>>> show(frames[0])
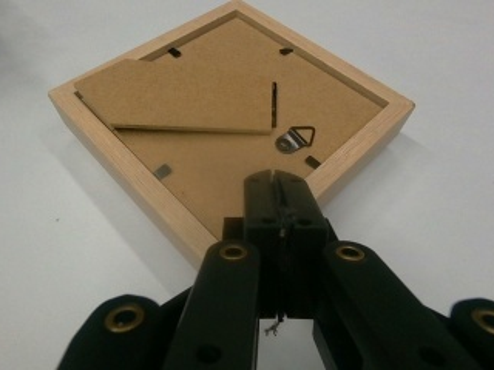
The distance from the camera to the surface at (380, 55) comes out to 22 cm.
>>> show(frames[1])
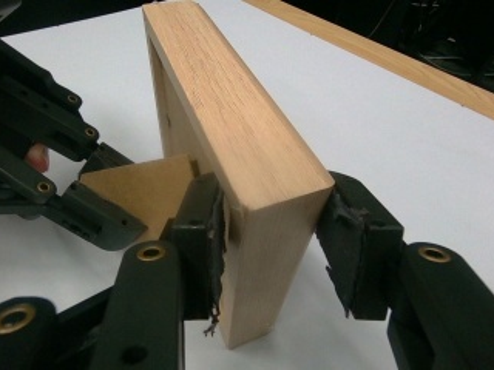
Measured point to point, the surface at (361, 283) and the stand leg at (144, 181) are 11 cm apart.
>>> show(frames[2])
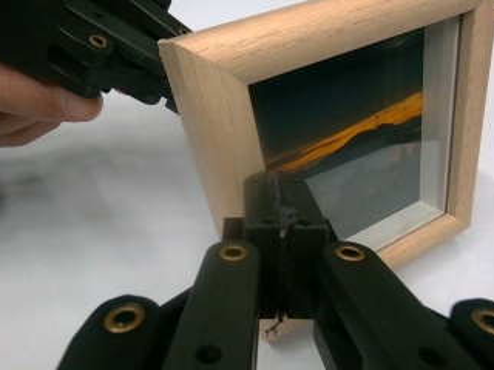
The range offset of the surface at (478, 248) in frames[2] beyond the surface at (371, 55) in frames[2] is 5 cm.
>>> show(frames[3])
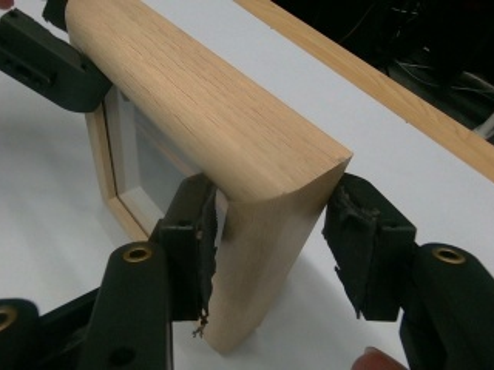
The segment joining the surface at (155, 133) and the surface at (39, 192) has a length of 13 cm.
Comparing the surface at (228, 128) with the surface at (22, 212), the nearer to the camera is the surface at (228, 128).
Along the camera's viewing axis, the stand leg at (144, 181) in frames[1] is 15 cm out.
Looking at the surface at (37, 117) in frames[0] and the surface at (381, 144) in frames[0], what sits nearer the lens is the surface at (381, 144) in frames[0].
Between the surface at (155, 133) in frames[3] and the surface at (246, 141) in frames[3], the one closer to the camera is the surface at (246, 141) in frames[3].
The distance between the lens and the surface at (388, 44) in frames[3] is 162 cm.
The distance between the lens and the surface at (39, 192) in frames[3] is 21 cm.
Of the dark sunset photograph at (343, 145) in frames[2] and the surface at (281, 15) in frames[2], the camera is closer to the surface at (281, 15) in frames[2].
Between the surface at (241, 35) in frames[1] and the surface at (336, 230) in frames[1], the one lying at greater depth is the surface at (241, 35) in frames[1].
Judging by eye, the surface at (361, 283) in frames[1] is 8 cm from the camera.
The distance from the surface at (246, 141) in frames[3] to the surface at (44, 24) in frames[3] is 36 cm.
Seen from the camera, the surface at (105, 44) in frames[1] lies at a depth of 38 cm.
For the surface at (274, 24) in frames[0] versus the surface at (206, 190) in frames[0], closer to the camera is the surface at (206, 190) in frames[0].
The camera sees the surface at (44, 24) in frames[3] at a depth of 33 cm.
